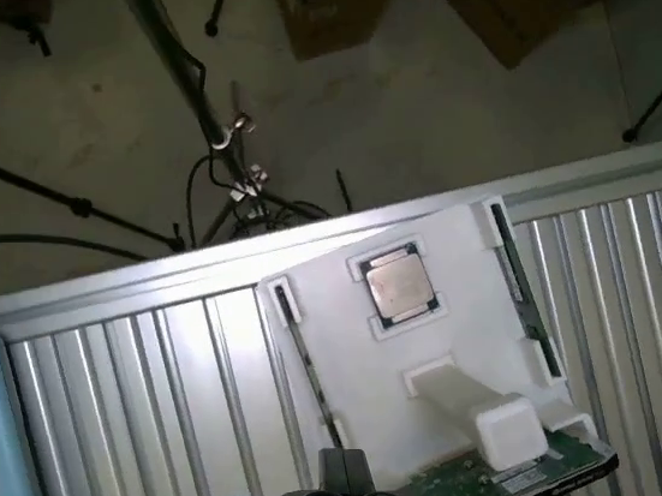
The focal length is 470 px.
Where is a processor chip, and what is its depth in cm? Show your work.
Position in the image: (395, 275)
Edges: (387, 253), (412, 317)
Size in pixels = √((412 − 387)² + (317 − 253)²) = 69 px
Real size ≈ 5.1 cm
Depth = focal length × real size ÷ size in pixels = 470 × 5.1 ÷ 69 = 34.7 cm
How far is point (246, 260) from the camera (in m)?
0.366
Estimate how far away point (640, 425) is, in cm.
37.6
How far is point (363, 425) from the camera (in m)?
0.359
